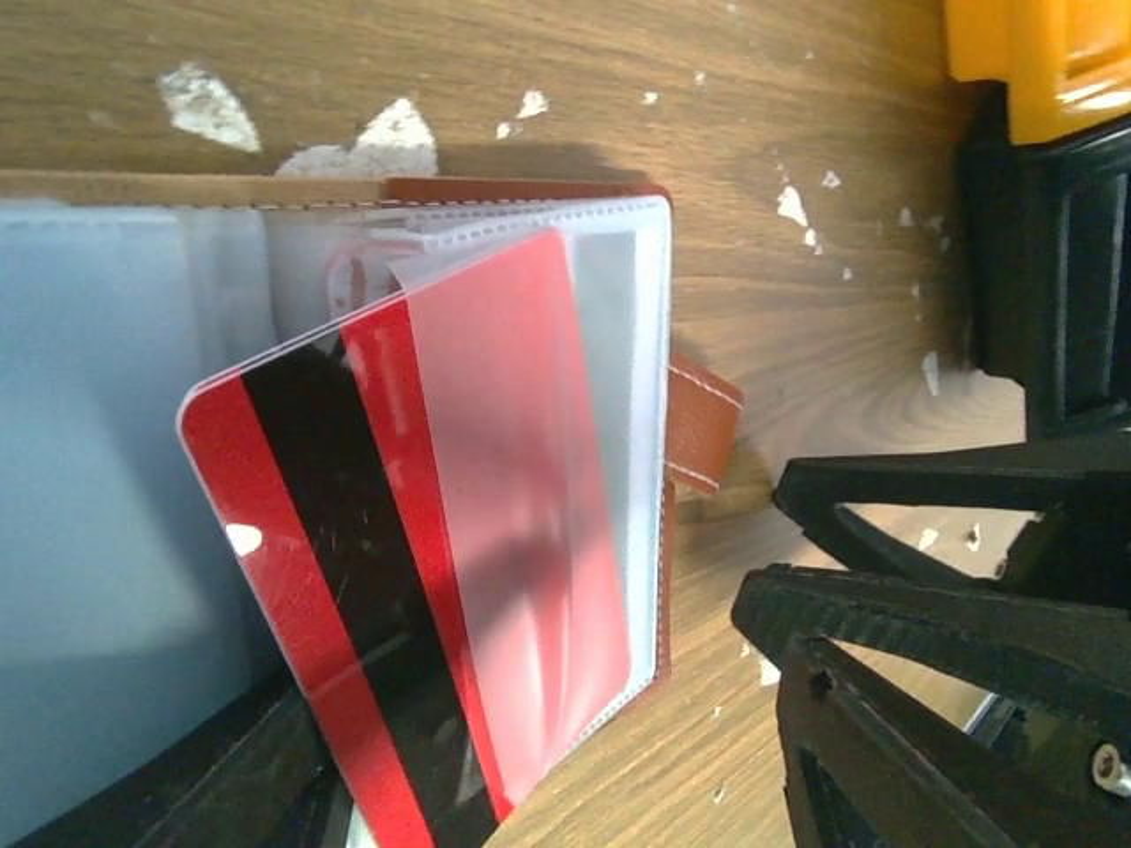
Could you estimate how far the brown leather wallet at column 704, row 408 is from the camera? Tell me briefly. That's 5.2 inches.
